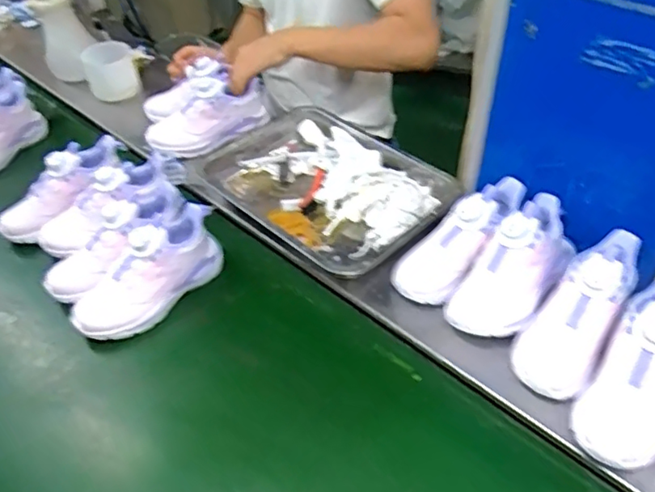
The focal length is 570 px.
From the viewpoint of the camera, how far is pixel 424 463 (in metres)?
0.652

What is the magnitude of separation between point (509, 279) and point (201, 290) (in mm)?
433

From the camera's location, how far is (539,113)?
69.9 cm

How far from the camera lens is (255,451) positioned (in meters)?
0.683

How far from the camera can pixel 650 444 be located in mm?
570

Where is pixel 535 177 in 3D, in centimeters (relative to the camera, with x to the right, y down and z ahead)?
(27.1, -8.9, 74.4)

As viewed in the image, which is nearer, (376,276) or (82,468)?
(82,468)

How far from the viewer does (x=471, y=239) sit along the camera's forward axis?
726mm

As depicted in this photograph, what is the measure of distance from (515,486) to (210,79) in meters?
0.778

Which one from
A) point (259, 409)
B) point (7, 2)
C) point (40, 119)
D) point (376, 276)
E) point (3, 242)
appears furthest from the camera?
point (7, 2)

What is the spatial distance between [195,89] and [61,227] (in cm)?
32.5

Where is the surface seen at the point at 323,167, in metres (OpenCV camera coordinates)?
(-0.006, -0.130, 0.945)

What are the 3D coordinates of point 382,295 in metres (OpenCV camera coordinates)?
(0.075, 0.068, 0.781)

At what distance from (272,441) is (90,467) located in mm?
211

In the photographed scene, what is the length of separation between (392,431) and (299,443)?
113 mm

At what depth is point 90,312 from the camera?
30.18 inches

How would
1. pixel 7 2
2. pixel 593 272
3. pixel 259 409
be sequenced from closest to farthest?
pixel 593 272 → pixel 259 409 → pixel 7 2

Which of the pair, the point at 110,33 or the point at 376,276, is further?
the point at 110,33

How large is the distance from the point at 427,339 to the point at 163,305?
0.361 meters

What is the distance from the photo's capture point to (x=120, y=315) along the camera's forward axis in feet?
2.502

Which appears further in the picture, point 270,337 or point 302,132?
point 302,132

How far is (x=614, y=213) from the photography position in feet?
2.294

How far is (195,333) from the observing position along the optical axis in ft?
2.557
